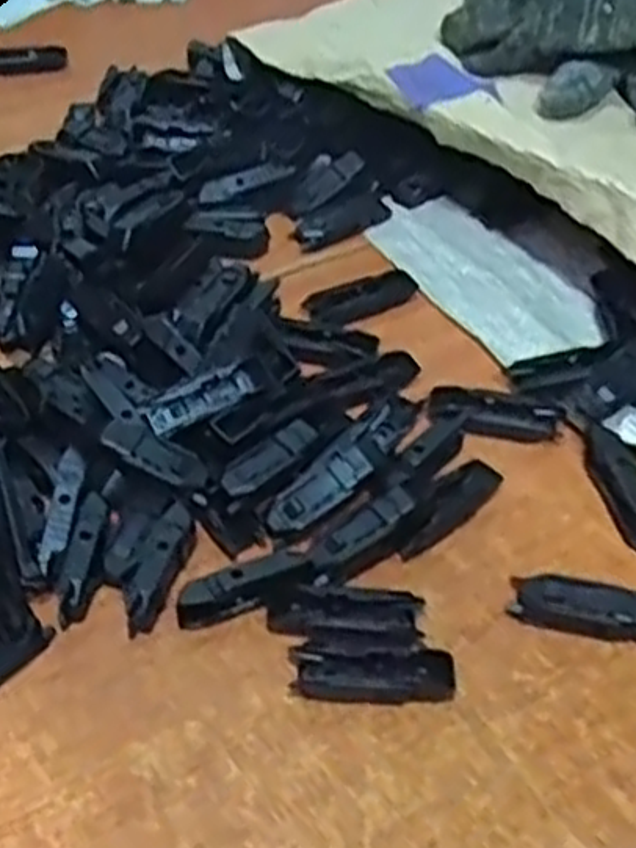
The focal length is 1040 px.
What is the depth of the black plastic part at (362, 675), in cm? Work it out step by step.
Endpoints: (295, 676), (455, 677)
Physical span ≈ 6.8 cm
Span in the image = √((455 - 295)² + (677 - 676)²) = 160 px
Distance = focal length · physical span / span in the image = 1040 · 6.8 / 160 = 44.2 cm
